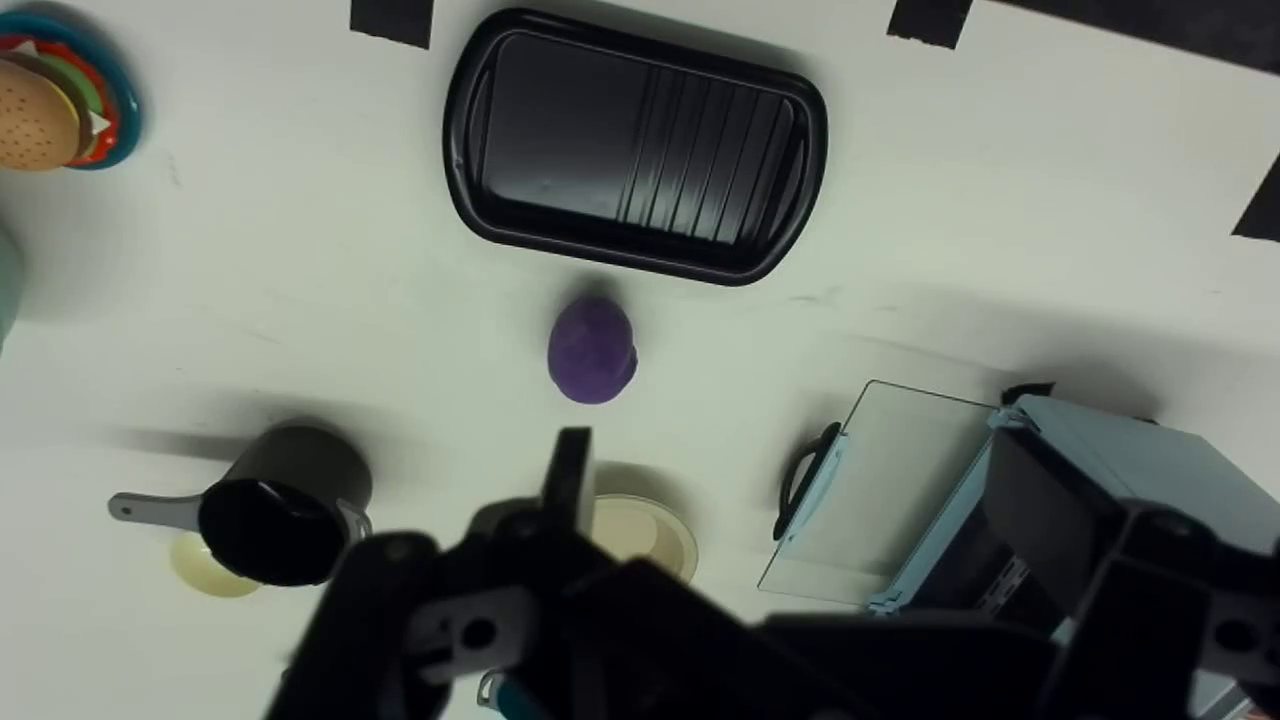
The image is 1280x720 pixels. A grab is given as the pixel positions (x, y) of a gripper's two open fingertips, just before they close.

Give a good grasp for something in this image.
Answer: [[769, 466], [842, 484]]

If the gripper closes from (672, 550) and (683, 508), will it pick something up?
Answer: No

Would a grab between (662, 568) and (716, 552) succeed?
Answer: No

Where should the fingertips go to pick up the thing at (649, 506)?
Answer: [[645, 517], [692, 485]]

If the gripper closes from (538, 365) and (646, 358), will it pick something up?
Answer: Yes

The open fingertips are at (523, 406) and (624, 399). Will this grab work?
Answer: No

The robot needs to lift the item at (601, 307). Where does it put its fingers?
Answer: [[535, 348], [647, 348]]

